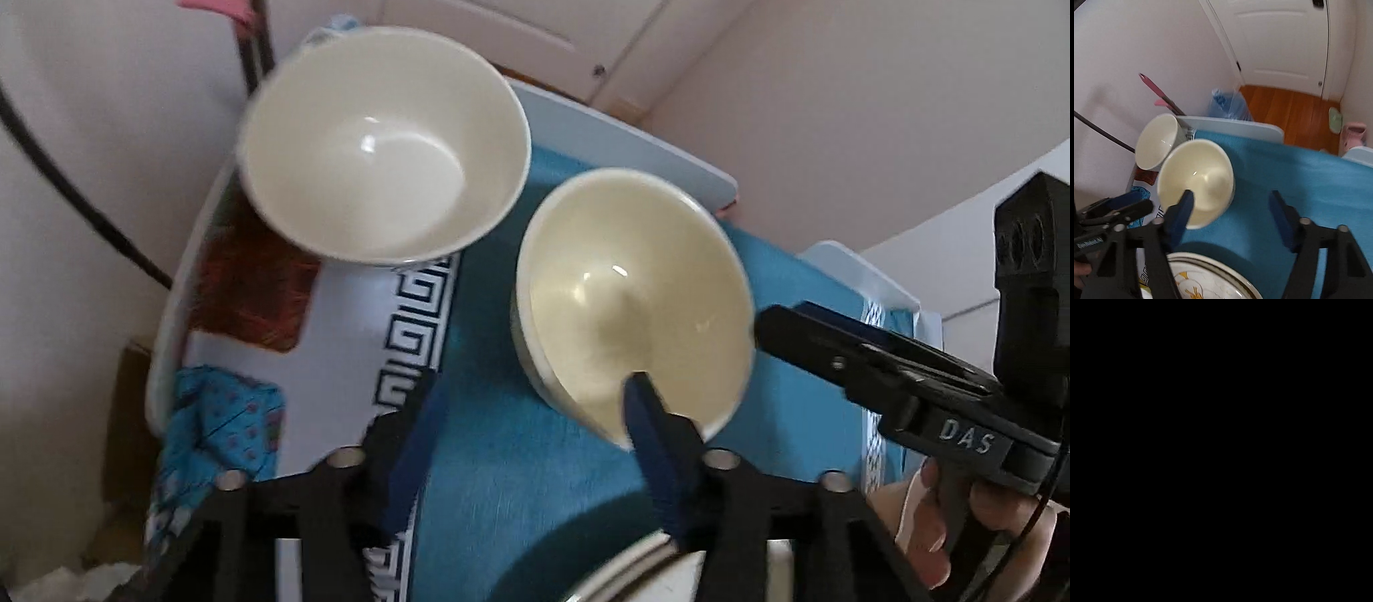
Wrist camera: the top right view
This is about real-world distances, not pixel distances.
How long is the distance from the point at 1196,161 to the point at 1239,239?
0.129 meters

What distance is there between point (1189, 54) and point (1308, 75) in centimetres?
92.4

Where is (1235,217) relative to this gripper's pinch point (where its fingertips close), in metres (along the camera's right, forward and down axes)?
(0.010, 0.054, 0.053)

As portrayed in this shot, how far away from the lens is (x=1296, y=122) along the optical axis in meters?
0.960

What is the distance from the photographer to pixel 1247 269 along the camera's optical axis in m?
0.140

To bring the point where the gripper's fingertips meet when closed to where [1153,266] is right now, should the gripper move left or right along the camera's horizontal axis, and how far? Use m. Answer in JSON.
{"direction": "left", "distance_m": 0.039}

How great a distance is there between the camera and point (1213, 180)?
20.9 centimetres

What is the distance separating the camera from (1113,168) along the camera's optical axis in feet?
1.797

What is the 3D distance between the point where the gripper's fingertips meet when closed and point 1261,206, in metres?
0.073

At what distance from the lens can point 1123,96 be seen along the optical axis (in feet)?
1.655

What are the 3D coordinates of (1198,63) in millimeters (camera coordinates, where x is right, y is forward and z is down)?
(-171, 826, -583)

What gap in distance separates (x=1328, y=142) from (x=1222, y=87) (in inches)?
36.90

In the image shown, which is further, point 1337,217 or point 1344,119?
point 1344,119

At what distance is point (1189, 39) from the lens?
0.679 m

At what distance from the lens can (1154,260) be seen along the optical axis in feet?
0.143

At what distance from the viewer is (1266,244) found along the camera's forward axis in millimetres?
149

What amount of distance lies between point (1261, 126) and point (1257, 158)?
49 mm

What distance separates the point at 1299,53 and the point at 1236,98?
639 mm

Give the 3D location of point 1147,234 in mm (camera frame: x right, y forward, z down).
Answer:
(-44, 61, 47)

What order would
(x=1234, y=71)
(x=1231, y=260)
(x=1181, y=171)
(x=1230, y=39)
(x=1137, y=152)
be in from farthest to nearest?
(x=1234, y=71)
(x=1230, y=39)
(x=1137, y=152)
(x=1181, y=171)
(x=1231, y=260)

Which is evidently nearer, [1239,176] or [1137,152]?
[1239,176]

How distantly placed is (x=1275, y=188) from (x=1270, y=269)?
0.118 metres

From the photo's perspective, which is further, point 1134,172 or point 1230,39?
point 1230,39

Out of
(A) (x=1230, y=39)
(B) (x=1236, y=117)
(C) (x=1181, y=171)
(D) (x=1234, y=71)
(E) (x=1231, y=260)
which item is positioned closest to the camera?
(E) (x=1231, y=260)

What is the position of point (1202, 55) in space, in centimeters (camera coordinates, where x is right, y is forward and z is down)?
(-15.5, 81.7, -65.7)

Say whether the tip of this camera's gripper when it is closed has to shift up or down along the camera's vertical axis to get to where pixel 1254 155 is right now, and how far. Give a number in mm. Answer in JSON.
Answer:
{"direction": "up", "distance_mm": 33}

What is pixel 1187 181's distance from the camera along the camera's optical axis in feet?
0.706
